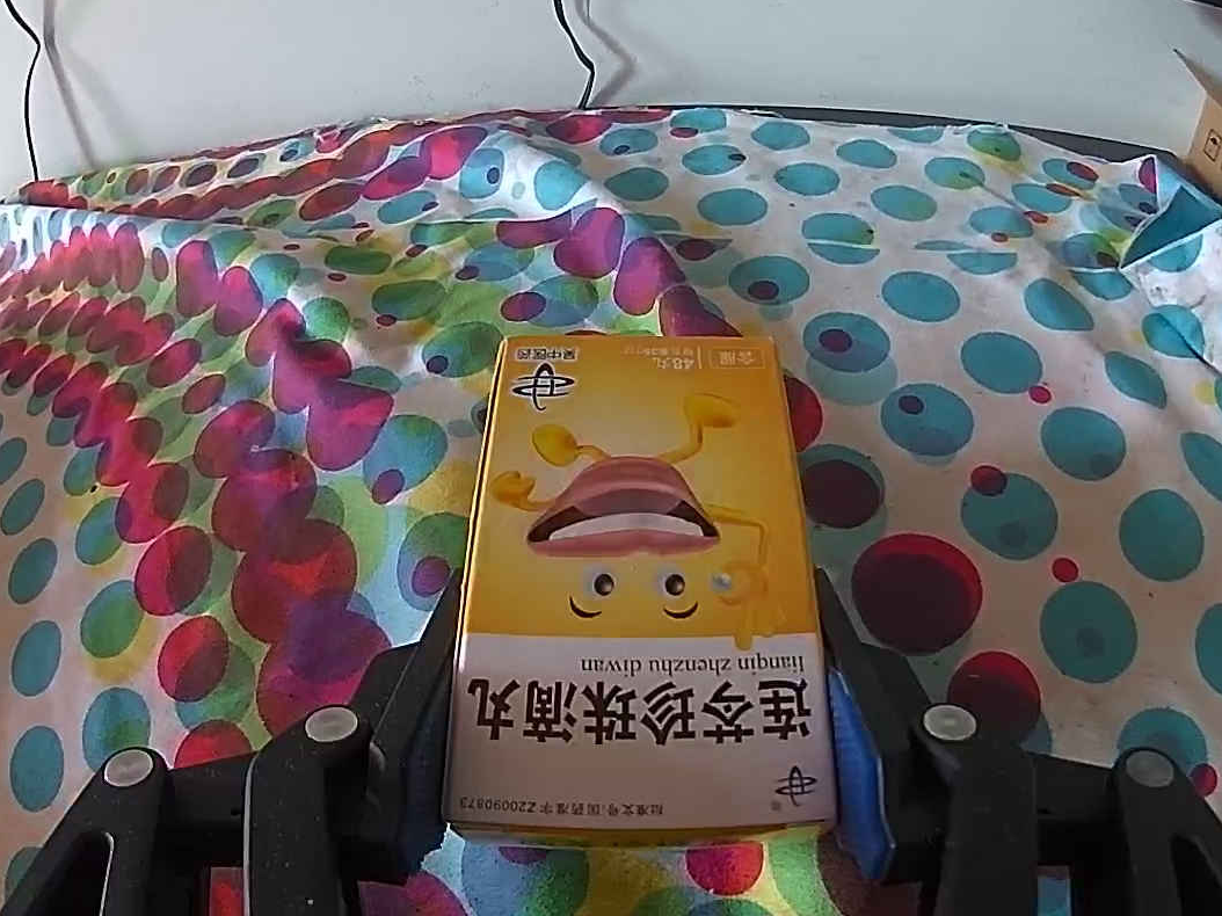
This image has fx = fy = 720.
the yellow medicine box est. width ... 0.05 metres
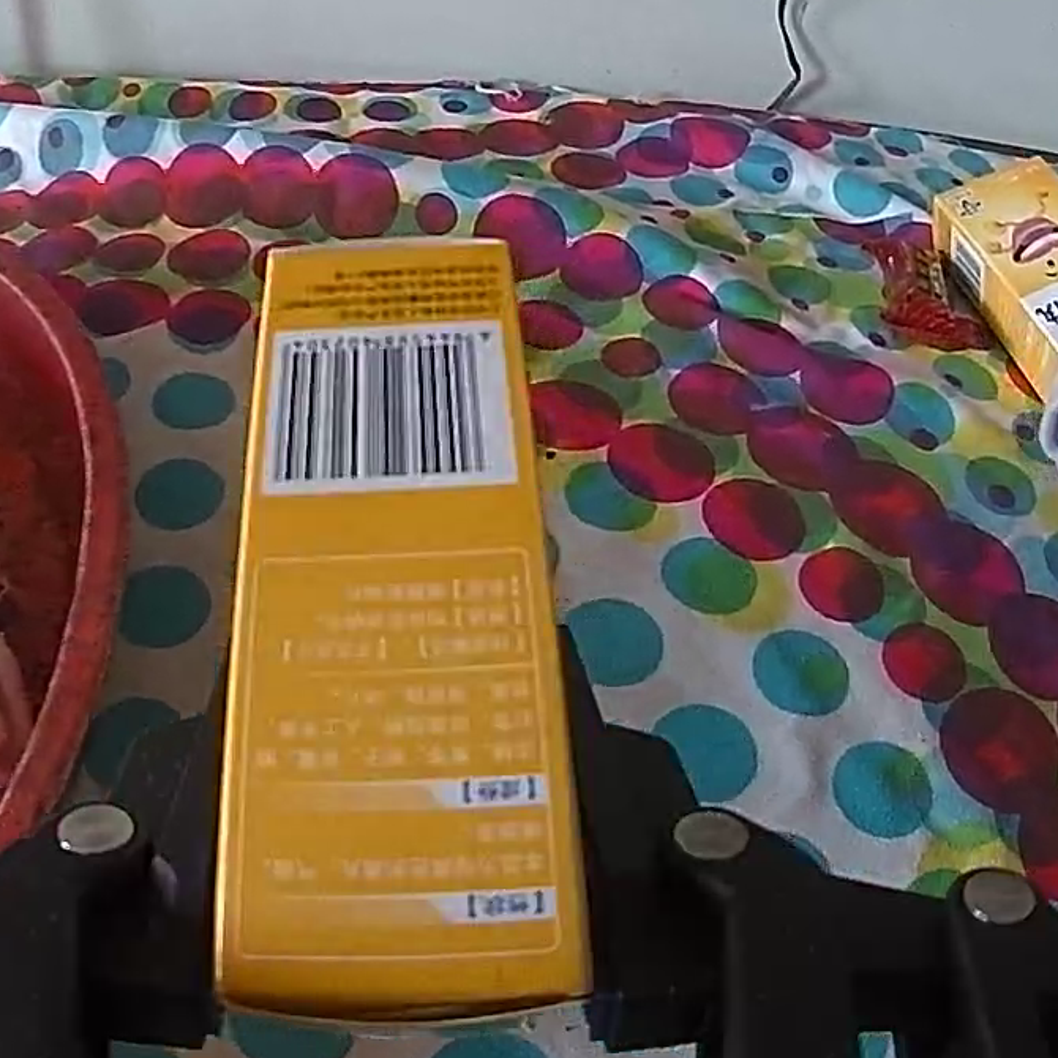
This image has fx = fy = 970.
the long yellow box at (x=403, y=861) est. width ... 0.03 metres
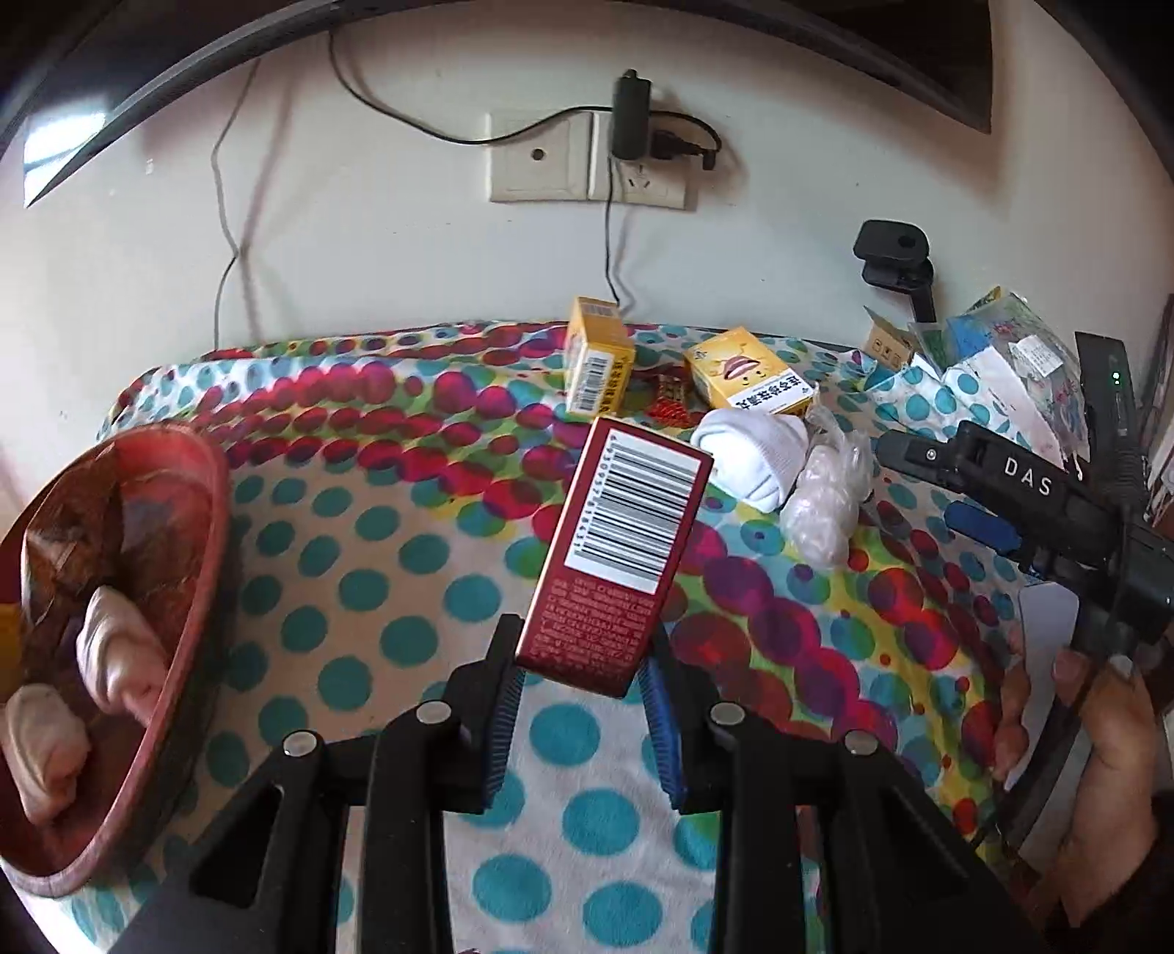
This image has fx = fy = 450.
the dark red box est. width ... 0.03 metres
